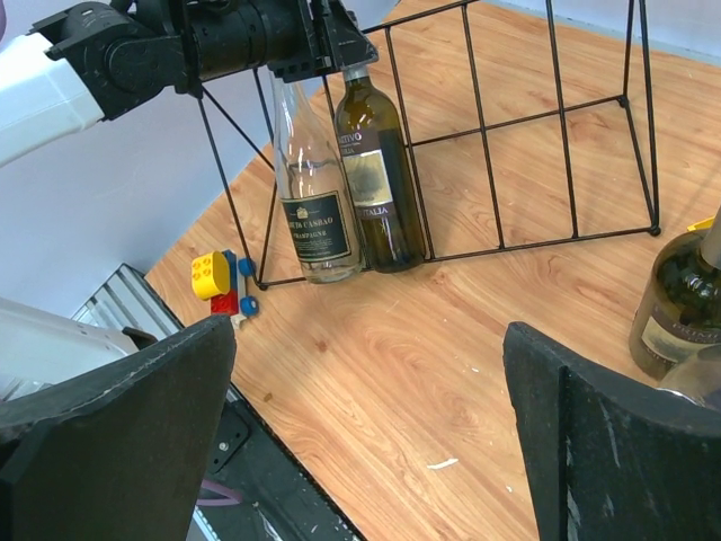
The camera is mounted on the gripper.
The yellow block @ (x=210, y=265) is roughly 50 mm across.
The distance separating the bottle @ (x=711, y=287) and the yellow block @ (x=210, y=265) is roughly 545 mm.
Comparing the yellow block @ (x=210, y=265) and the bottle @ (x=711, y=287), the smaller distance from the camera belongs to the bottle.
